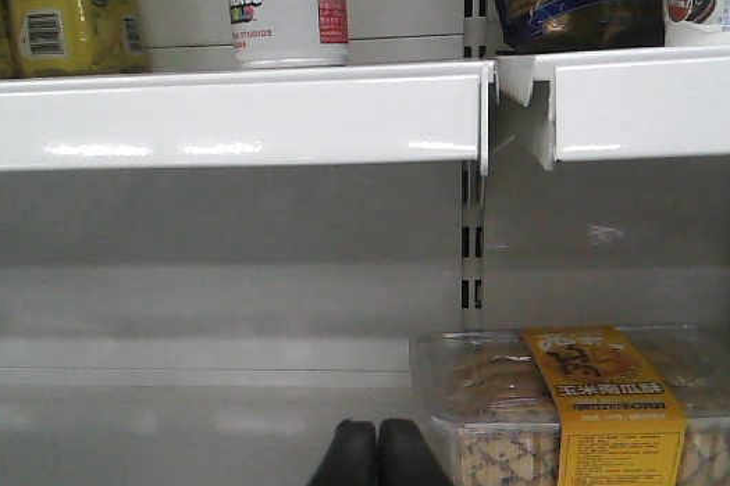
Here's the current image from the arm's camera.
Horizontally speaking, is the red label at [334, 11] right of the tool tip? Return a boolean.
False
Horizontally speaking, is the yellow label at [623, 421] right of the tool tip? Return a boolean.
True
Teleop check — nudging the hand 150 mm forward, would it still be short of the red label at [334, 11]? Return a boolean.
True
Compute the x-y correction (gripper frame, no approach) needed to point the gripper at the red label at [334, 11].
Left by 1.5 cm / up by 7.9 cm.
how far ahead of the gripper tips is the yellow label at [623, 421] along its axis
25.4 cm.
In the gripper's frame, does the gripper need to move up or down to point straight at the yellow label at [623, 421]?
Down.
